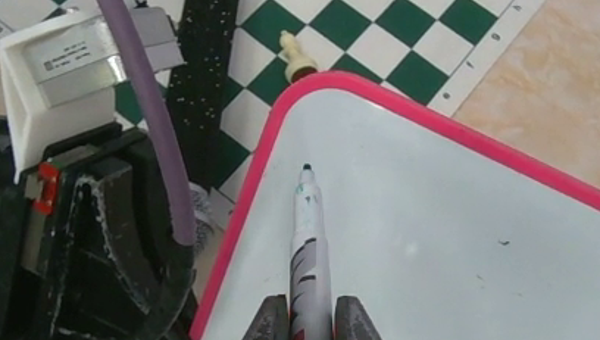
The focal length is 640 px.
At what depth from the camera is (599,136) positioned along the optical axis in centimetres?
48.0

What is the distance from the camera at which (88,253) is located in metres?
0.255

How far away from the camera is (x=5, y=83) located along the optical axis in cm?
22.9

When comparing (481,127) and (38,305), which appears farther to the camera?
(481,127)

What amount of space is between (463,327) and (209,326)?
108mm

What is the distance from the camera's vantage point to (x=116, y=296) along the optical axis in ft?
0.865

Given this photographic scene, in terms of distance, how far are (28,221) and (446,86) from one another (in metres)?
0.333

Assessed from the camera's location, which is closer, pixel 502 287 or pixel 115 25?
pixel 115 25

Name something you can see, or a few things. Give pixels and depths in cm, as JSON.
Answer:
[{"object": "white marker", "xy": [306, 240], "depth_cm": 16.0}]

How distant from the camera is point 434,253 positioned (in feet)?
0.777

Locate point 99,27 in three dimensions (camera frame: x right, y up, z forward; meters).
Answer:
(-0.069, 0.049, 0.229)

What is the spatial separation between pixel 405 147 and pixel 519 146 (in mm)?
272

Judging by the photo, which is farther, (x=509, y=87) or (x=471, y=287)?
(x=509, y=87)

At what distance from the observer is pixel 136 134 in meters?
0.283

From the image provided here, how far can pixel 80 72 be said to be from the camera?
0.761 ft

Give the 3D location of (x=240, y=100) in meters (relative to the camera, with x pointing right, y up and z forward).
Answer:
(-0.042, 0.049, 0.468)

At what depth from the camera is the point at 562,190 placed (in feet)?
0.713
